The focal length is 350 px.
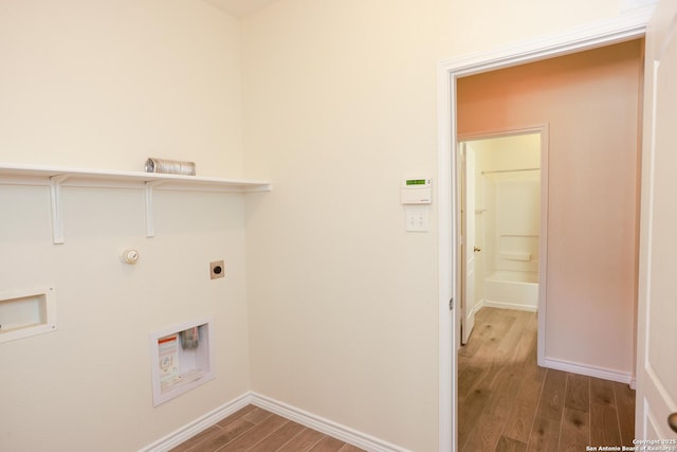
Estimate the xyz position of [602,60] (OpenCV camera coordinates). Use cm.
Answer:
(211, -132, 283)

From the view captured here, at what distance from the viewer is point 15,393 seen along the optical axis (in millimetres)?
1587

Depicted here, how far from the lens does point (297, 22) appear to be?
228 cm

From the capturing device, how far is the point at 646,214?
1181mm

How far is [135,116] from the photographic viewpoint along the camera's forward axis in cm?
201

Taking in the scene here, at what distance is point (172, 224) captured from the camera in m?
2.19

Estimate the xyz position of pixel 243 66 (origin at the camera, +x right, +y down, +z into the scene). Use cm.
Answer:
(-69, -116, 257)

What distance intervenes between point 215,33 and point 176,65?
41 centimetres

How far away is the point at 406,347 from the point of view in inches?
77.4

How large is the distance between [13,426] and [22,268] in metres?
0.70

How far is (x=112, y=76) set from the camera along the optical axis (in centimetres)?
191

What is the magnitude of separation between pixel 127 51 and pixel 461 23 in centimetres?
178

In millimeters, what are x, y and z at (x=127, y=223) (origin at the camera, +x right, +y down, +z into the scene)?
(-1171, -12, 1967)

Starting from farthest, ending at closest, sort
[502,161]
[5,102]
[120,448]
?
[502,161] → [120,448] → [5,102]

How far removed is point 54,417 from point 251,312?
3.99 feet

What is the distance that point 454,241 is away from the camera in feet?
6.09

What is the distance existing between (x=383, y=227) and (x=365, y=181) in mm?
288

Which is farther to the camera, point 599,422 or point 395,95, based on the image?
point 599,422

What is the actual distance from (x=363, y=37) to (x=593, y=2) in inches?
42.6

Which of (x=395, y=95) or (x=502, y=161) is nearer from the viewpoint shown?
(x=395, y=95)

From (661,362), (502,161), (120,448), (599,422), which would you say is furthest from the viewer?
(502,161)

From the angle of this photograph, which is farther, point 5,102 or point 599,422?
point 599,422

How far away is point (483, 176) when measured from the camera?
5.53 meters
